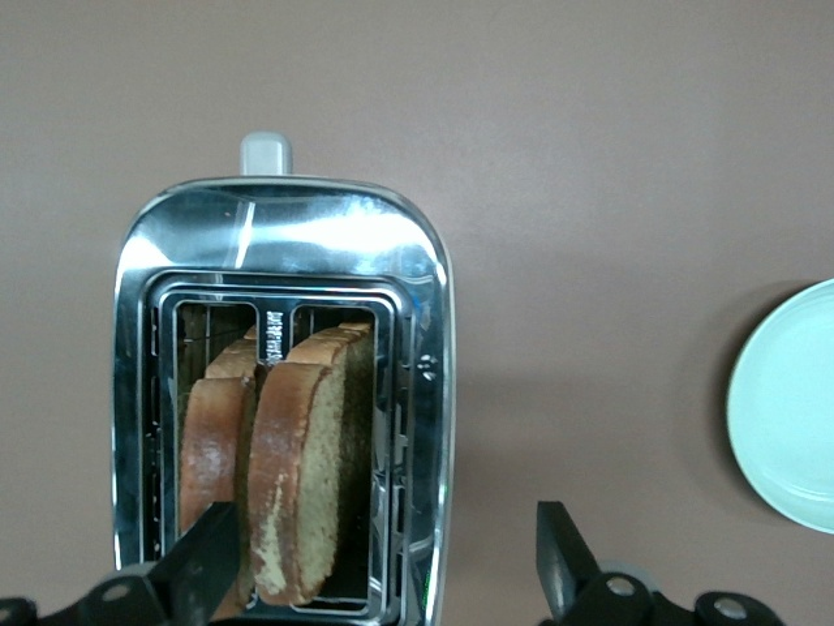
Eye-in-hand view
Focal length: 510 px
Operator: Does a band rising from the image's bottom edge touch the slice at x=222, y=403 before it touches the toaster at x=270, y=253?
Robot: yes
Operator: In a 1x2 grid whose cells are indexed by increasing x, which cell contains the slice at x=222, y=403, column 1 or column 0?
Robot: column 0
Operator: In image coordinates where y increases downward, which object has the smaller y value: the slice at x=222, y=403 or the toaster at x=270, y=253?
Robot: the toaster
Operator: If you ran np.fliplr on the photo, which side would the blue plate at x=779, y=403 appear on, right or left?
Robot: left
